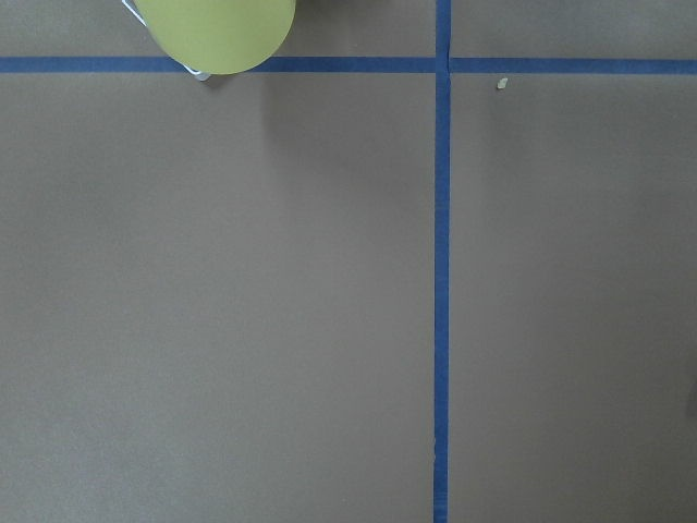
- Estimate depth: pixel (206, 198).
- About 331 mm from the camera.
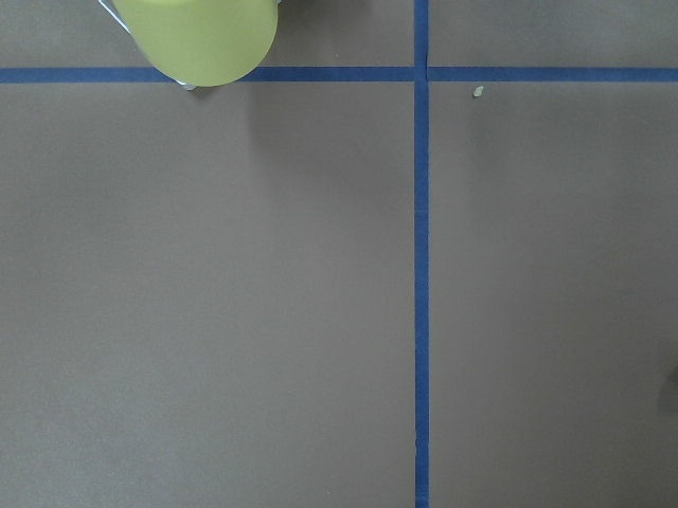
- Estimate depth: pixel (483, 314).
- About 349 mm from the camera.
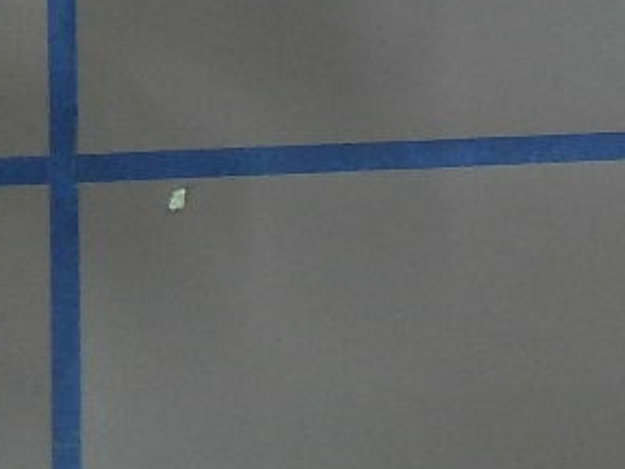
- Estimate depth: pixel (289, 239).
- About 346 mm from the camera.
